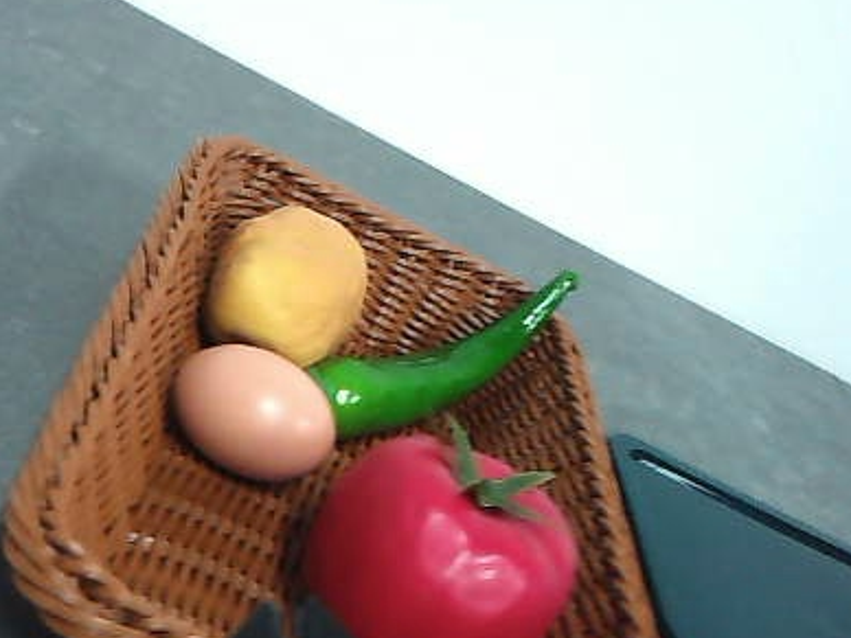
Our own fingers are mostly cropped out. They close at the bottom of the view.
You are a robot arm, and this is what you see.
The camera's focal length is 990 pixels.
**Question:** How far ahead of the fingertips, along the approach axis, is the green chili pepper seen at (441, 376)? Roughly is fine.
**Answer:** about 29 cm

**Question:** Give the horizontal offset in the image from the fingertips to the tomato seen at (441, 557). Roughly is fine.
**Answer:** 4 cm to the right

**Question:** Is the green chili pepper seen at (441, 376) to your left, gripper-wise? Write 1 for yes and 0 for no.
**Answer:** 0

**Question:** Would moving the gripper 7 cm in its pointing direction leave it still before the tomato seen at (441, 557)? Write 1 for yes and 0 for no.
**Answer:** 1

